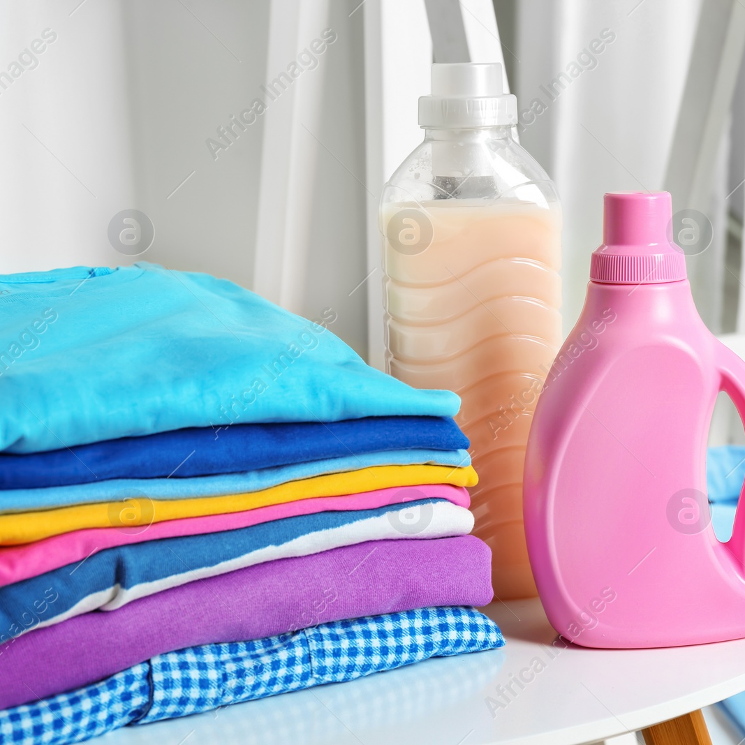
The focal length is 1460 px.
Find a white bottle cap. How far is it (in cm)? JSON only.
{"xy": [468, 97], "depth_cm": 84.3}
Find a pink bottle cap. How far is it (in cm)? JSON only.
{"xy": [637, 241], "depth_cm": 78.9}
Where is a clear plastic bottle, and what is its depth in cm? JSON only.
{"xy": [477, 286], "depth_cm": 84.5}
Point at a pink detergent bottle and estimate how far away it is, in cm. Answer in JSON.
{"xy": [644, 460], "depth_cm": 78.3}
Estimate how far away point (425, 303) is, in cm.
84.7
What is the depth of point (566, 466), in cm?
78.5
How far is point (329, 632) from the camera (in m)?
0.759
